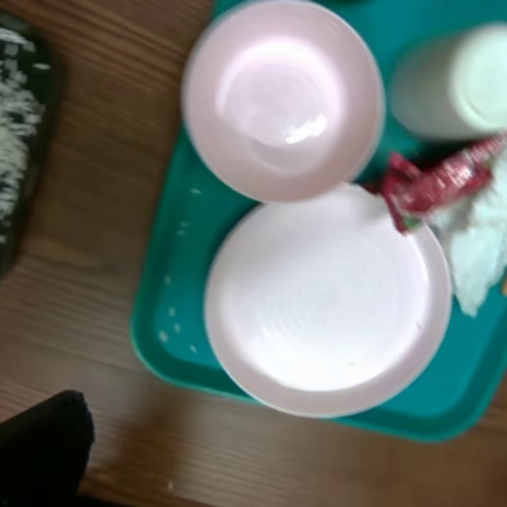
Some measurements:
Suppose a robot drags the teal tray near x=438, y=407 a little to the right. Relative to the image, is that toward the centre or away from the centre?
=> away from the centre
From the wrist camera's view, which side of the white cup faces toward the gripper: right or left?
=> left
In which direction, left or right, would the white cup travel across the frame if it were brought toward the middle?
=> left
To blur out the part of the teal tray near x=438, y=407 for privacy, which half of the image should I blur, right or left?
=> right
